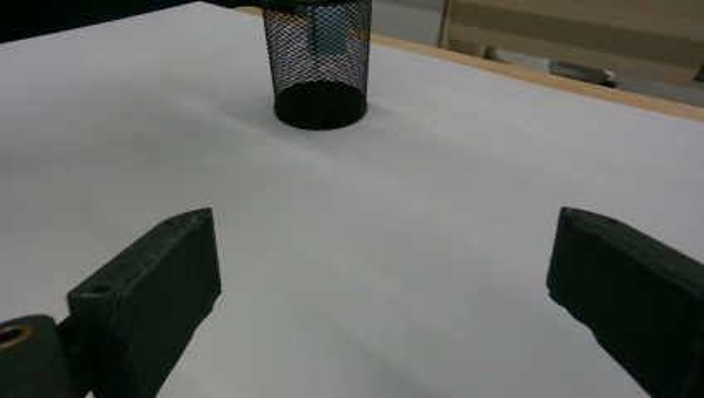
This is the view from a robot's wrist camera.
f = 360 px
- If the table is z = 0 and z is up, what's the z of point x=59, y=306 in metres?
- It's 0.000 m up.
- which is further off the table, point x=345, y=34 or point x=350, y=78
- Point x=345, y=34 is higher.
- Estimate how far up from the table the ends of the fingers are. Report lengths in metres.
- The drop is 0.073 m.
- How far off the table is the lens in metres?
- The camera is at 0.152 m.
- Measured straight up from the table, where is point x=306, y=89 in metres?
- It's 0.034 m up.
